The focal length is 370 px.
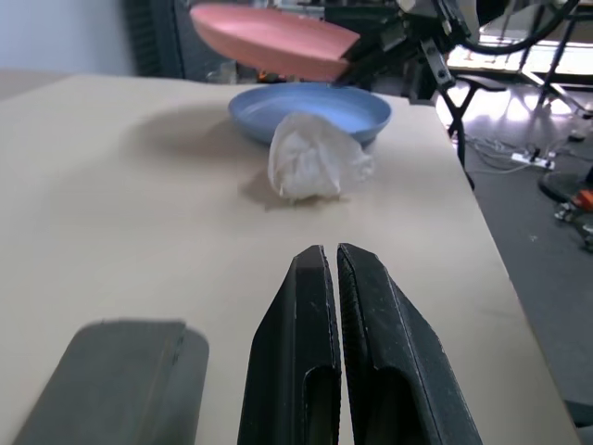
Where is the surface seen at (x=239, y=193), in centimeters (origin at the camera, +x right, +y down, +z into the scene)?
(-4.8, -2.6, 30.9)

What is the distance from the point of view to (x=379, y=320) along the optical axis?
0.066 meters

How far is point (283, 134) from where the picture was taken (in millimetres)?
285

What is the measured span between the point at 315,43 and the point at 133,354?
0.393 m

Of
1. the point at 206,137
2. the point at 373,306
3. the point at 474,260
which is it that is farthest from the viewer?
the point at 206,137

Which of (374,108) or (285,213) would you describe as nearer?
(285,213)

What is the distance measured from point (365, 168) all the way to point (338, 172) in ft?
0.071

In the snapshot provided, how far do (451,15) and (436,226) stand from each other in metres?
0.168

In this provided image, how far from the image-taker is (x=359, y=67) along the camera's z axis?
1.066ft

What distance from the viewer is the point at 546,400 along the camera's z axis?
165 millimetres

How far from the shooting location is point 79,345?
0.155m

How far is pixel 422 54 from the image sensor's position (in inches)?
12.05

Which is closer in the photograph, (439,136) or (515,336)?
(515,336)

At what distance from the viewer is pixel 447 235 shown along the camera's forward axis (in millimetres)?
266

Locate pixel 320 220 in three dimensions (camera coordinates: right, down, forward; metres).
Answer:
(0.018, -0.003, 0.278)

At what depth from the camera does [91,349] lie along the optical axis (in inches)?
6.01

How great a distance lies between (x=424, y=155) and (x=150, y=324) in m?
0.309
